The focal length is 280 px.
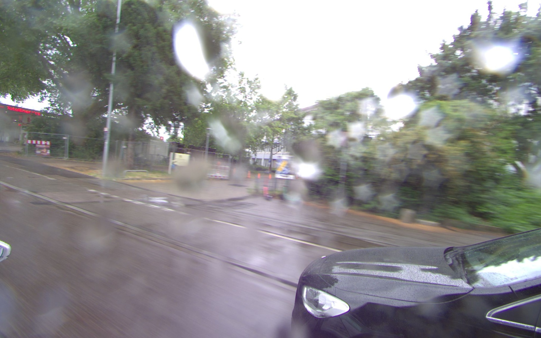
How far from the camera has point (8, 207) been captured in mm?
6631

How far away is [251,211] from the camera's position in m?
9.37

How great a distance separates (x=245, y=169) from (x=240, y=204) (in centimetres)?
2556

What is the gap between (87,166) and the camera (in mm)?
19494

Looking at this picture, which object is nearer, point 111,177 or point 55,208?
point 55,208

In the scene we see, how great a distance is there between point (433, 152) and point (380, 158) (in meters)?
1.91

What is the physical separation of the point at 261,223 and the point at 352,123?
7.16 metres

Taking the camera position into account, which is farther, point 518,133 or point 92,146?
point 92,146

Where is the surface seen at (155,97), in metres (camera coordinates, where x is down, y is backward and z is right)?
(-4.07, -14.95, -6.24)

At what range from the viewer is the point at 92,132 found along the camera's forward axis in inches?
1000

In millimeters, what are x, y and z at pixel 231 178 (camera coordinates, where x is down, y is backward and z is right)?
(189, -24933, -3611)

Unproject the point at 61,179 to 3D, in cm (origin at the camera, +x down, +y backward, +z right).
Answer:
(13, -1270, -960)

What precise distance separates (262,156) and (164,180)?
157 feet

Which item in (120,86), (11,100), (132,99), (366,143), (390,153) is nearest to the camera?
(390,153)

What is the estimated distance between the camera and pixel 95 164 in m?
22.4

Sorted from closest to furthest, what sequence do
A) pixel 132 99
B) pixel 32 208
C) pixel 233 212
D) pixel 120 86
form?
pixel 32 208, pixel 233 212, pixel 120 86, pixel 132 99

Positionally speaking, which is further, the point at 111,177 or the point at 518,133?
the point at 518,133

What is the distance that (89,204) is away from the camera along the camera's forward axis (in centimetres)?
831

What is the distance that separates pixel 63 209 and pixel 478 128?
13274 millimetres

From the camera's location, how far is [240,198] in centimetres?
1273

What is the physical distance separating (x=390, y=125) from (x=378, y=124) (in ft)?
2.34

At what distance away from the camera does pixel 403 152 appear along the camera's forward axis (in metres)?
9.87

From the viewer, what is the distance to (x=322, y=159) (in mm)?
12064
